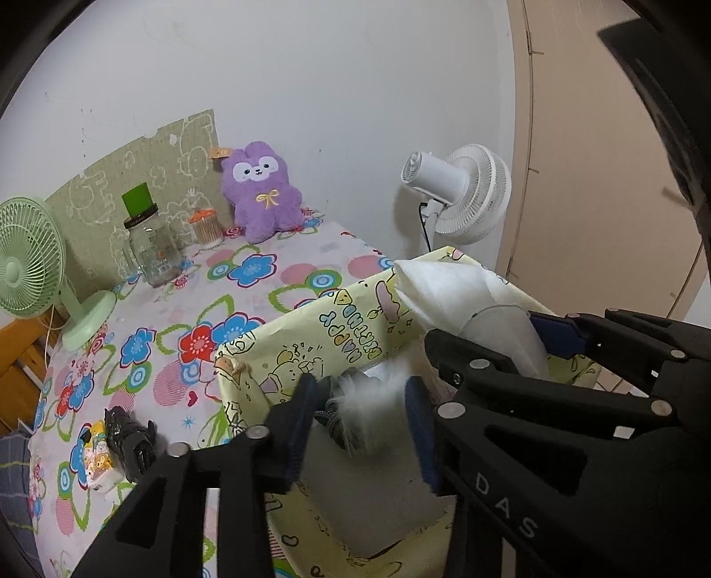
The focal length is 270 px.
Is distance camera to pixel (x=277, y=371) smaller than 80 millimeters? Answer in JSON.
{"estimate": false}

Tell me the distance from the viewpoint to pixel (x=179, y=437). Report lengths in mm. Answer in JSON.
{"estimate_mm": 200}

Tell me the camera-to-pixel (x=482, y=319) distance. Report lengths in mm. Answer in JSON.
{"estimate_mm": 107}

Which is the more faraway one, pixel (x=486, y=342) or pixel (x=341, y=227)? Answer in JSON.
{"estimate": "pixel (x=341, y=227)"}

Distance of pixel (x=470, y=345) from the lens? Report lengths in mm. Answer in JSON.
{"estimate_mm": 99}

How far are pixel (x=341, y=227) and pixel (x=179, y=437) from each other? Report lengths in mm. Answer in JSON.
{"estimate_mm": 414}

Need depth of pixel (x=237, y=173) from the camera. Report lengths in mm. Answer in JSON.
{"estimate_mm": 437}

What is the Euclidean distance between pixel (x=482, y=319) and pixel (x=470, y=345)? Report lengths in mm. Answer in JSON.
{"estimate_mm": 16}

